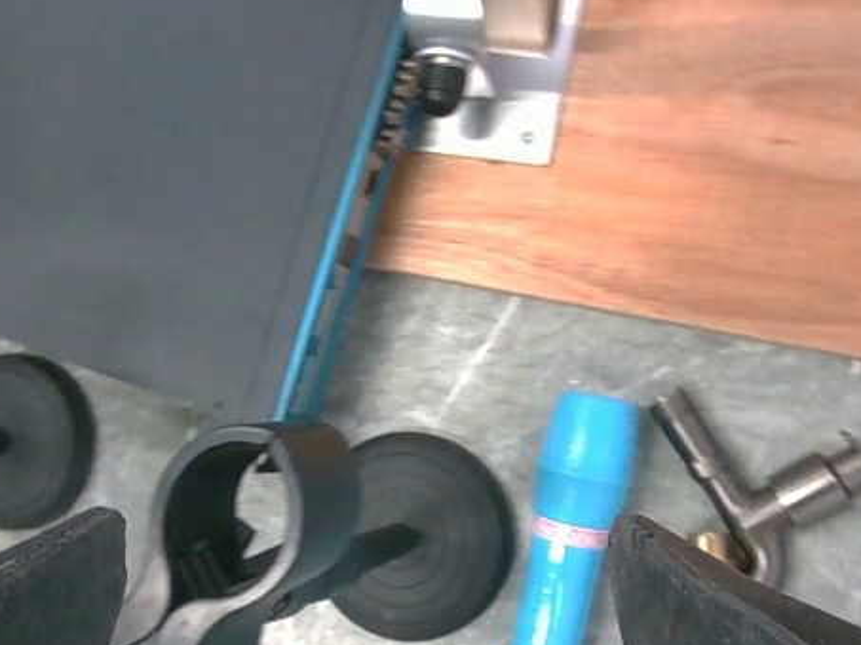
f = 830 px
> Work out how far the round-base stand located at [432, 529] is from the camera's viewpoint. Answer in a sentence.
It's 421 mm away.
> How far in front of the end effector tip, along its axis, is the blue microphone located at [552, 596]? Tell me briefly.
Around 105 mm to go.
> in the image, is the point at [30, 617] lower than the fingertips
Yes.
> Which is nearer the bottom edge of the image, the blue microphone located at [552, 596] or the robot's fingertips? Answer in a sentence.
The blue microphone located at [552, 596] is closer to the bottom edge than the robot's fingertips.
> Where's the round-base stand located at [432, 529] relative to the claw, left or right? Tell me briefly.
Should be right.
